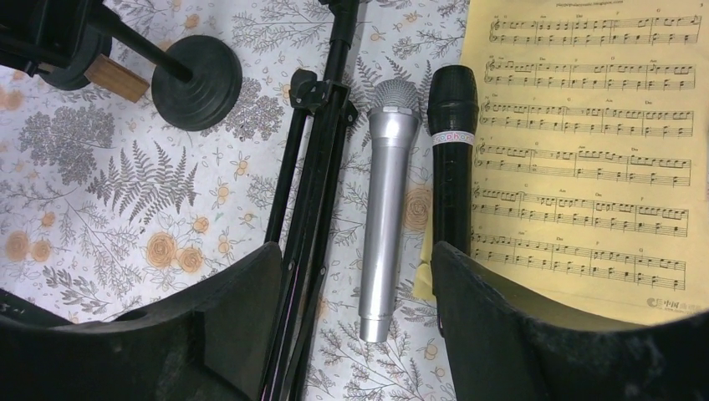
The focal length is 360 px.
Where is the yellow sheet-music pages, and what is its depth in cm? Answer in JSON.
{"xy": [585, 150], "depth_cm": 31.3}
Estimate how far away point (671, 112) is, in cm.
30.0
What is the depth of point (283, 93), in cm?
39.4
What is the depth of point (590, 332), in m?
0.047
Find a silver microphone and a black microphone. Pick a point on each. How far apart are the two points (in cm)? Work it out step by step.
Silver microphone: at (389, 210), depth ≈ 31.4 cm
Black microphone: at (452, 159), depth ≈ 30.6 cm
Difference in the image plane ≈ 6.8 cm
Depth difference = 31.4 - 30.6 = 0.8 cm
Straight-line distance = sqrt(difference in the image plane^2 + depth difference^2) = sqrt(6.8^2 + 0.8^2) = 6.8 cm
